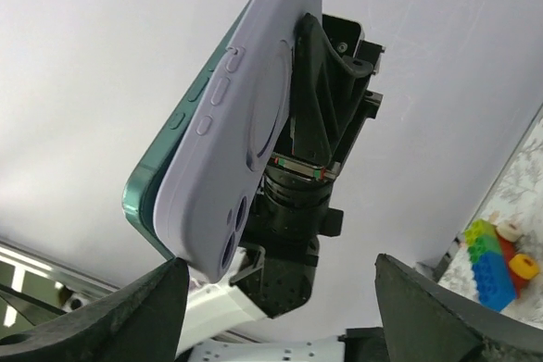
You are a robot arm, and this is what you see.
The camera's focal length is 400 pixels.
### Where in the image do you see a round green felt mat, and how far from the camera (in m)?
not in this picture

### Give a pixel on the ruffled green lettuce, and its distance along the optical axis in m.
no ruffled green lettuce in this image

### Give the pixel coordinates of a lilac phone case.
x=253, y=119

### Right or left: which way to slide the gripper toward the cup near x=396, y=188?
not visible

